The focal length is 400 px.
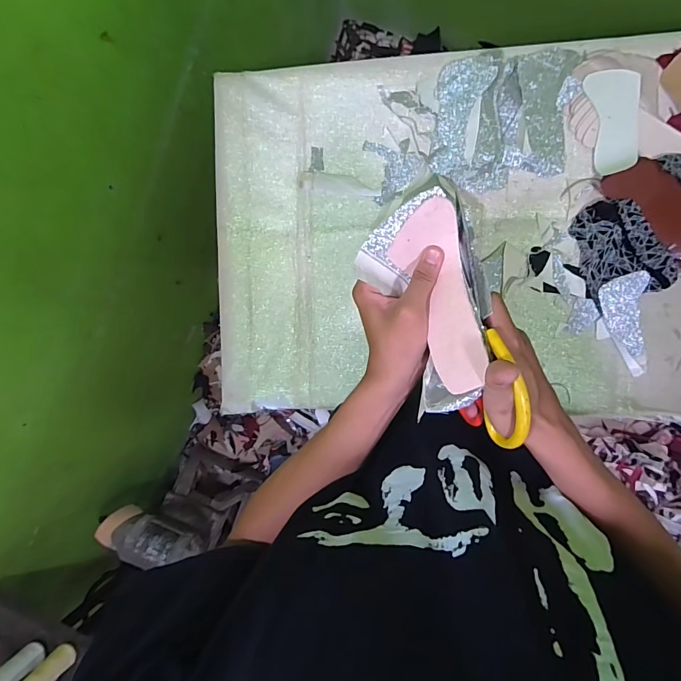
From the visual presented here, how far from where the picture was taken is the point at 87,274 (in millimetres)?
890

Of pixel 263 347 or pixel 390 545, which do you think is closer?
pixel 390 545

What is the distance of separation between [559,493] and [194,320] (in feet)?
3.913

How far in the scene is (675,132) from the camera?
58.1 cm

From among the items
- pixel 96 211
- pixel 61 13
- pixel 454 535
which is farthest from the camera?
pixel 96 211

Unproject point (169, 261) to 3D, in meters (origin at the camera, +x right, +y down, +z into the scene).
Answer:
(-0.443, -0.208, 1.095)

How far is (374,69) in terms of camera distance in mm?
683

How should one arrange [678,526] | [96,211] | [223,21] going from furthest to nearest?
1. [678,526]
2. [223,21]
3. [96,211]

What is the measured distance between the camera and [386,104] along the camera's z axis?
0.684 metres

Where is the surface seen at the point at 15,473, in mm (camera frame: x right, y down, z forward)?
(-675, 277, 900)

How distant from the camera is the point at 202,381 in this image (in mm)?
1514

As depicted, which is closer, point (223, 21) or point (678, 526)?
point (223, 21)

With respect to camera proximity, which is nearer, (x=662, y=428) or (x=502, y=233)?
(x=502, y=233)

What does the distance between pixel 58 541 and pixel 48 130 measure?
0.995m

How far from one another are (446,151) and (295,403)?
0.511m

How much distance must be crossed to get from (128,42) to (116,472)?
42.15 inches

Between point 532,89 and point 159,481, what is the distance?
1.580 meters

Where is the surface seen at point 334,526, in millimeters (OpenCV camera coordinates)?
(-4, 145, 319)

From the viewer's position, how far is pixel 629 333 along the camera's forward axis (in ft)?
2.048

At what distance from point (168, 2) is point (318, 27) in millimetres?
717

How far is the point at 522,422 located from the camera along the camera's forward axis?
0.303 metres

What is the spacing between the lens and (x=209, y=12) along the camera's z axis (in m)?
0.882

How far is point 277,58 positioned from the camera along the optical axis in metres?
1.177
